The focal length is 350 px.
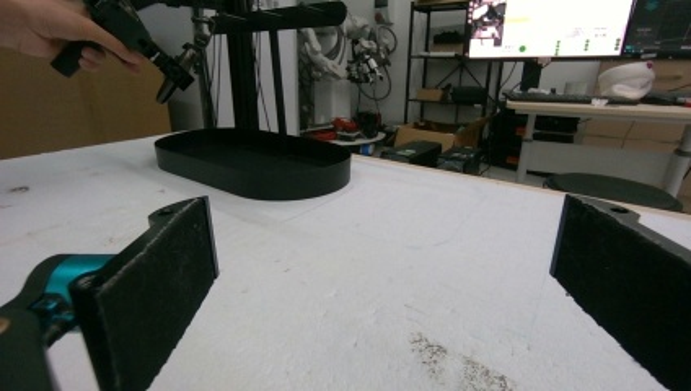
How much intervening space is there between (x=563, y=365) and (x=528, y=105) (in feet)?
4.42

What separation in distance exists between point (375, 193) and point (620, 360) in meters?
0.25

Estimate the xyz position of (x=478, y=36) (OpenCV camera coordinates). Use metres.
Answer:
(0.592, -0.708, 1.559)

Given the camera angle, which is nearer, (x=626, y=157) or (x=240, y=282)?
(x=240, y=282)

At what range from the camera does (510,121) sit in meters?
2.62

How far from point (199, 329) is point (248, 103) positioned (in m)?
1.46

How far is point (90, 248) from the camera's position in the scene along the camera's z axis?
0.27 meters

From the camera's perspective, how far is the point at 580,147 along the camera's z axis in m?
1.65

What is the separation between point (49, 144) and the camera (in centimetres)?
164.4

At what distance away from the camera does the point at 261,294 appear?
0.22 m

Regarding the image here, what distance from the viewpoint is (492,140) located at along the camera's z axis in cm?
274.3

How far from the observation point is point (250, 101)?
1532 millimetres

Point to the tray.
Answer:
(253, 168)

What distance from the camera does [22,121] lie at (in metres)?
1.55

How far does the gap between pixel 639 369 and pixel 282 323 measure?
17.6 centimetres

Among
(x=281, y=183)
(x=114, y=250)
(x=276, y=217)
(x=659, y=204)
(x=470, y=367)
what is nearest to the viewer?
(x=470, y=367)

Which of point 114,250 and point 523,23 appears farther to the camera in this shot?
point 523,23

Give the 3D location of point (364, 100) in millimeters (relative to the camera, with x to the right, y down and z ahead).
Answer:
(197, -970, 3575)
